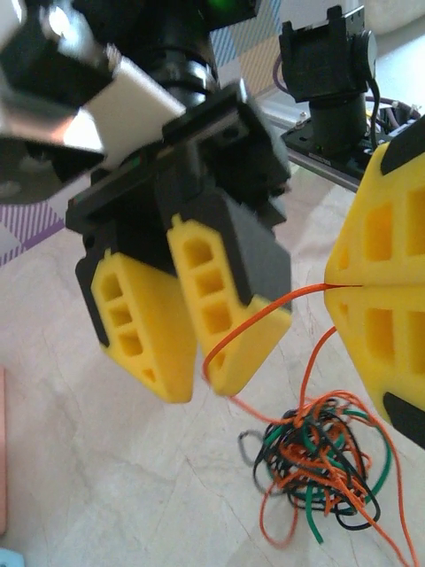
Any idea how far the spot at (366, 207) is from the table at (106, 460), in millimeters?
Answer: Around 283 mm.
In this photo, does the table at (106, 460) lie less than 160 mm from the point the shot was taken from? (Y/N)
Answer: N.
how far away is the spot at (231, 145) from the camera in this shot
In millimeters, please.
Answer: Around 125 mm.
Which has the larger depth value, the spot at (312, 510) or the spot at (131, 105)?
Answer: The spot at (312, 510).
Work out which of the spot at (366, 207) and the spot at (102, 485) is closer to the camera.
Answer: The spot at (366, 207).
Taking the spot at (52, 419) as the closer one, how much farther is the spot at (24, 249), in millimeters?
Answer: Around 341 mm.
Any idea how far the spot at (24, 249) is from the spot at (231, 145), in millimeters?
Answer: Around 656 mm.
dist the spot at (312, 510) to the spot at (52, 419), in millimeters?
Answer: Around 243 mm.
